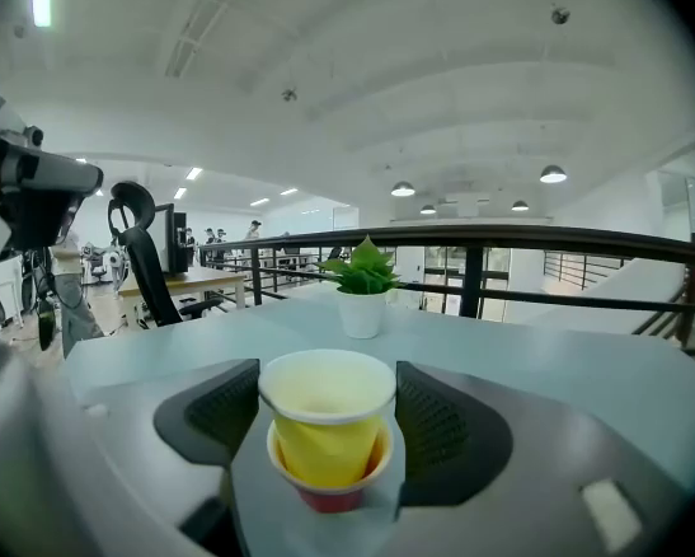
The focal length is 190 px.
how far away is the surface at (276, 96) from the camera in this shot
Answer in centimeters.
Roughly 238.8 cm.
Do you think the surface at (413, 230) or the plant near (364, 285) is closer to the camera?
the plant near (364, 285)
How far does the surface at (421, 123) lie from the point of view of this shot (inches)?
Looks like 130.4 in.
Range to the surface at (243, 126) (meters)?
It's roughly 2.570 m from the lens.
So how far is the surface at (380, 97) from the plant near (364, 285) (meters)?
3.988 m or so.
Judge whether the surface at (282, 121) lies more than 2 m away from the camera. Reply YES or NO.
YES
